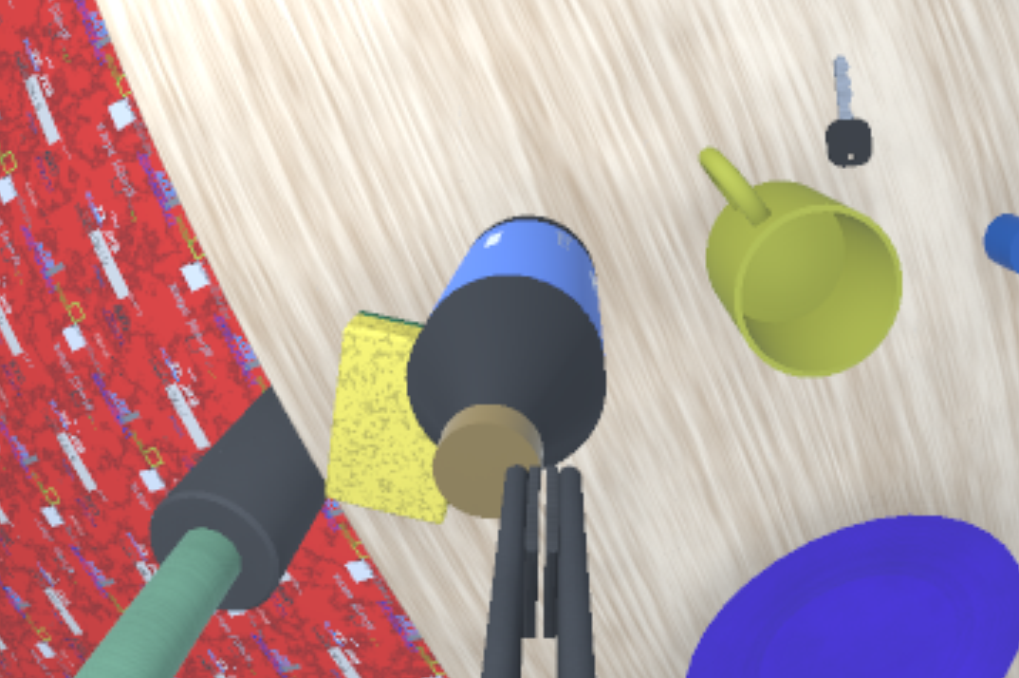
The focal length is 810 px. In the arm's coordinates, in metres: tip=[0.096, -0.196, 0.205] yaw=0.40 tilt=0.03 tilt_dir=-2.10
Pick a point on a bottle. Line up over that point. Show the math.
Bottle: at (510, 360)
Going straight down, the gripper lands at: (557, 305)
Gap right in the image ≈ -0.013 m
Gap up in the image ≈ -0.010 m
Image right, in the arm's axes = (cos(yaw), sin(yaw)) = (cos(0.40), sin(0.40)) = (0.921, 0.389)
Image up, in the arm's axes = (-sin(yaw), cos(yaw)) = (-0.389, 0.921)
Move = gap right · image right + gap up · image up = -0.013 · (0.921, 0.389) + (-0.010) · (-0.389, 0.921) = (-0.008, -0.014) m
New position = tip + move = (0.096, -0.196) + (-0.008, -0.014) = (0.088, -0.210) m
Distance to move = √((-0.008)² + (-0.014)²) = 0.016 m
Lined up to begin with (within 0.02 m)? 0.016 < 0.02, so yes
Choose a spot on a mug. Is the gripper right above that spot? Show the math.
Mug: at (801, 272)
Going straight down, the gripper lands at: (557, 305)
Gap right in the image ≈ 0.125 m
Gap up in the image ≈ -0.020 m (measured in the arm's xy plane; from this camera angle, the point appears above the landing spot)
Image right, in the arm's axes = (cos(yaw), sin(yaw)) = (cos(0.40), sin(0.40)) = (0.921, 0.389)
Image up, in the arm's axes = (-sin(yaw), cos(yaw)) = (-0.389, 0.921)
Move = gap right · image right + gap up · image up = 0.125 · (0.921, 0.389) + (-0.020) · (-0.389, 0.921) = (0.123, 0.030) m
New position = tip + move = (0.096, -0.196) + (0.123, 0.030) = (0.219, -0.166) m
Distance to move = √(0.123² + 0.030²) = 0.127 m
Lined up (within 0.02 m)? 0.127 ≥ 0.02, so no
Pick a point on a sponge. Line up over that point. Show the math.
Sponge: at (379, 425)
Going straight down, the gripper lands at: (557, 305)
Gap right in the image ≈ -0.092 m
Gap up in the image ≈ -0.104 m
Image right, in the arm's axes = (cos(yaw), sin(yaw)) = (cos(0.40), sin(0.40)) = (0.921, 0.389)
Image up, in the arm's axes = (-sin(yaw), cos(yaw)) = (-0.389, 0.921)
Move = gap right · image right + gap up · image up = -0.092 · (0.921, 0.389) + (-0.104) · (-0.389, 0.921) = (-0.044, -0.132) m
New position = tip + move = (0.096, -0.196) + (-0.044, -0.132) = (0.052, -0.328) m
Distance to move = √((-0.044)² + (-0.132)²) = 0.139 m
Lined up to begin with (within 0.02 m)? 0.139 ≥ 0.02, so no
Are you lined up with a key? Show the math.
Key: at (846, 129)
Going straight down, the gripper lands at: (557, 305)
Gap right in the image ≈ 0.145 m
Gap up in the image ≈ 0.055 m
Image right, in the arm's axes = (cos(yaw), sin(yaw)) = (cos(0.40), sin(0.40)) = (0.921, 0.389)
Image up, in the arm's axes = (-sin(yaw), cos(yaw)) = (-0.389, 0.921)
Move = gap right · image right + gap up · image up = 0.145 · (0.921, 0.389) + 0.055 · (-0.389, 0.921) = (0.112, 0.107) m
New position = tip + move = (0.096, -0.196) + (0.112, 0.107) = (0.208, -0.089) m
Distance to move = √(0.112² + 0.107²) = 0.155 m
Lined up (within 0.02 m)? 0.155 ≥ 0.02, so no
